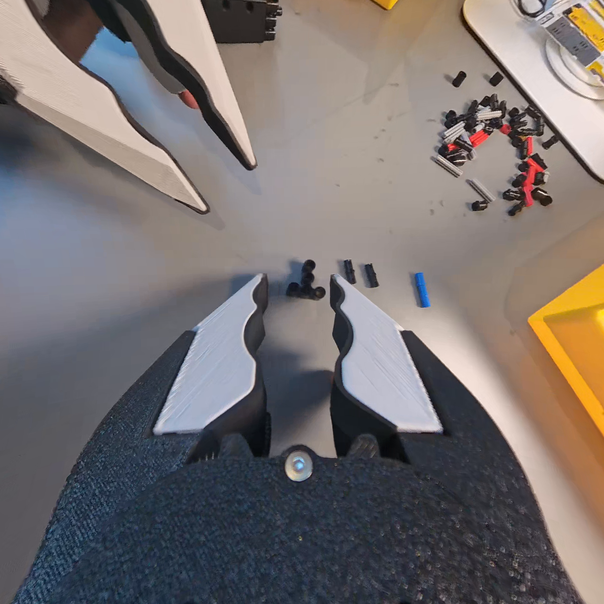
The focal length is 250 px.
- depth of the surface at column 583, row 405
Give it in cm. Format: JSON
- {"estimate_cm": 17.4}
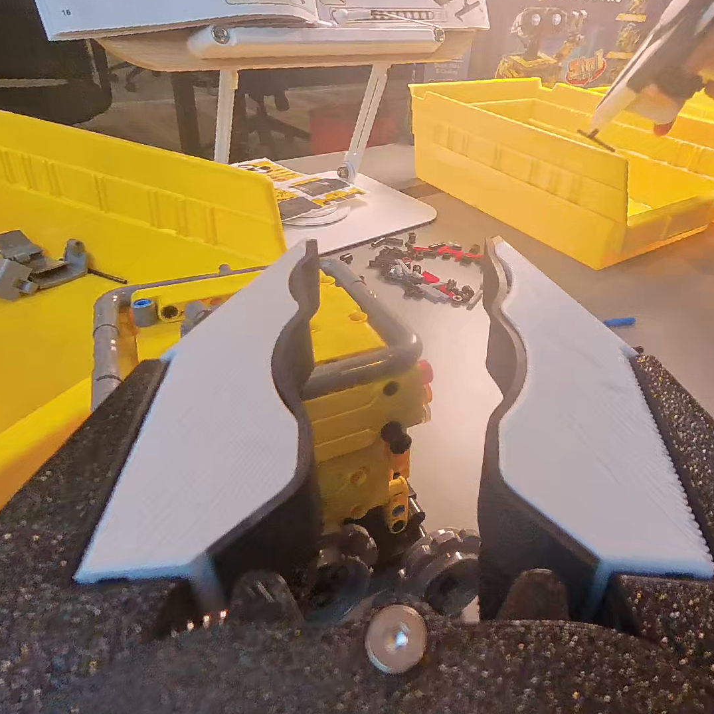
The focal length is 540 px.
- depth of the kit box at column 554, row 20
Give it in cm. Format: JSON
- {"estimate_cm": 62.8}
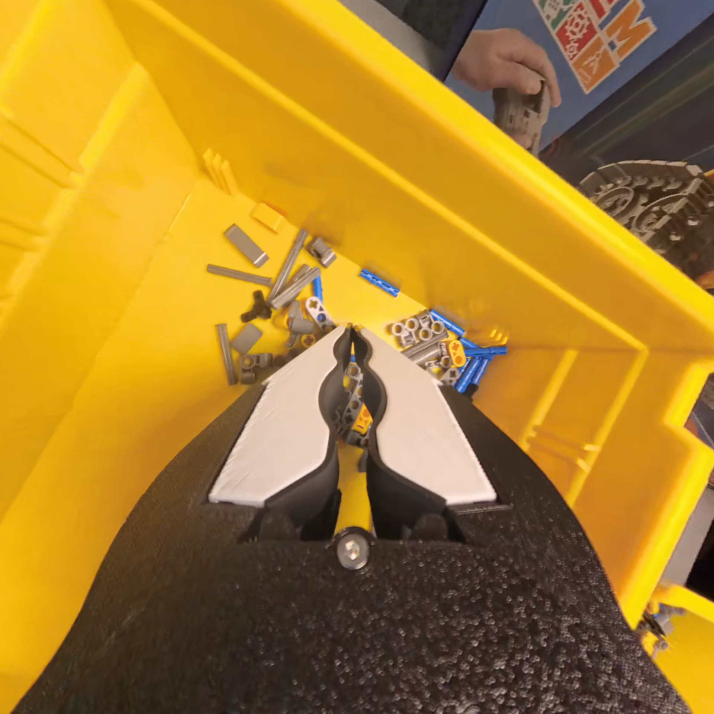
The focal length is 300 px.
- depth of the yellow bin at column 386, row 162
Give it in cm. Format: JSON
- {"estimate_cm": 8.6}
